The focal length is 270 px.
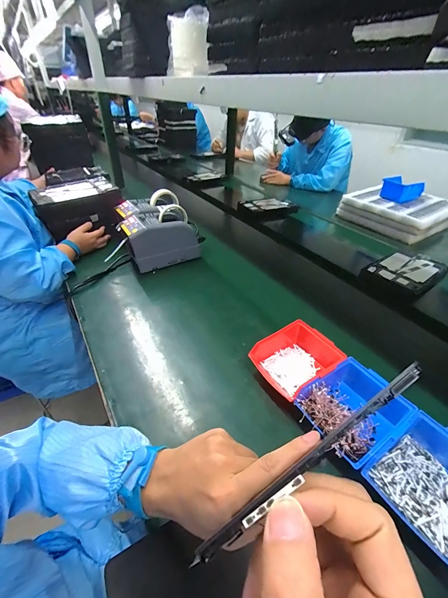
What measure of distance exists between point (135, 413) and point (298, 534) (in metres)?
0.410

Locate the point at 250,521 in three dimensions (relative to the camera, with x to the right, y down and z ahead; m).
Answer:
(0.013, 0.106, 0.128)

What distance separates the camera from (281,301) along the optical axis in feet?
2.182

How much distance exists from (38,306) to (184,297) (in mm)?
429

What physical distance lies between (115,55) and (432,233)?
1395 mm

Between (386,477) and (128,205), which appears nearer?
(386,477)

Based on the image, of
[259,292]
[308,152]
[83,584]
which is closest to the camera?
[83,584]

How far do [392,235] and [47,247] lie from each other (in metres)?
1.177

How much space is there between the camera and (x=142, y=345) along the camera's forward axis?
0.580 metres

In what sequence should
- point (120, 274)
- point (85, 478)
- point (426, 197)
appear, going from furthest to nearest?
point (426, 197) > point (120, 274) > point (85, 478)

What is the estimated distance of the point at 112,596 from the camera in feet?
0.878

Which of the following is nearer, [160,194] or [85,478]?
[85,478]

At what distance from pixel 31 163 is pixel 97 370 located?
6.973ft

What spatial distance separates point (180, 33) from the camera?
0.676 m

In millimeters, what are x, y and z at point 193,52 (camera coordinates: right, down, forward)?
(-73, -600, 650)

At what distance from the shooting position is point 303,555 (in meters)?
0.105

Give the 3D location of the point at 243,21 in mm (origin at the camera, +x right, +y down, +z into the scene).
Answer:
(35, -492, 475)

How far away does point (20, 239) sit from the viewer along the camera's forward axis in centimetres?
67.1

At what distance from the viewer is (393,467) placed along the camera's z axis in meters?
0.384

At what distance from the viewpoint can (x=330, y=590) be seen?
13.2cm

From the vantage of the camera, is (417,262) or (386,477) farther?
(417,262)

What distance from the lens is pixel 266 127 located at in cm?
196.9

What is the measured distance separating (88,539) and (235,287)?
1.856 ft
